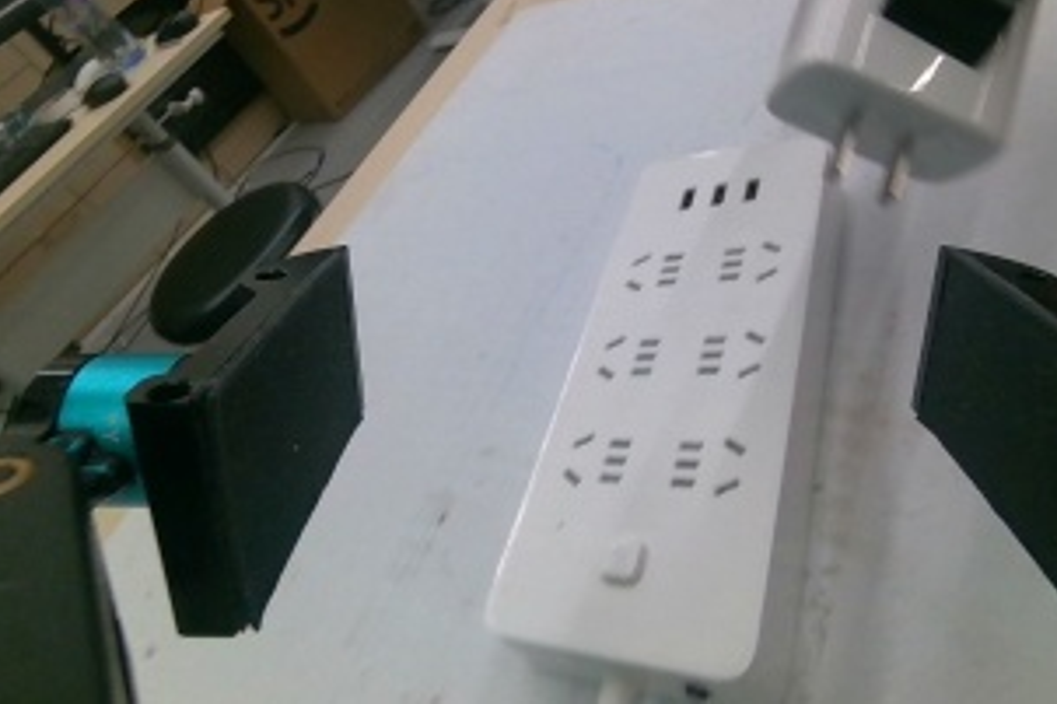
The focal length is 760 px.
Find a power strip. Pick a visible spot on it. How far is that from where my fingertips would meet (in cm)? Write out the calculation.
Where the fingertips would meet: pixel (635, 334), depth ≈ 11.4 cm
Power strip: pixel (656, 555), depth ≈ 22.1 cm
Ahead = object depth - fingertip depth = 22.1 - 11.4 = 10.7 cm
Right of the fingertips ≈ 1.5 cm
Down from the fingertips ≈ 7.2 cm
Straight-line distance = sqrt(ahead^2 + right^2 + down^2) = sqrt(10.7^2 + 1.5^2 + 7.2^2) = 13.0 cm
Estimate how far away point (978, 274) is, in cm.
9.3
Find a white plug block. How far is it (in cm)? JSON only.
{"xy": [873, 89], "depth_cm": 15.3}
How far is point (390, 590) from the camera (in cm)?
29.4
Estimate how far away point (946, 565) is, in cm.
21.3
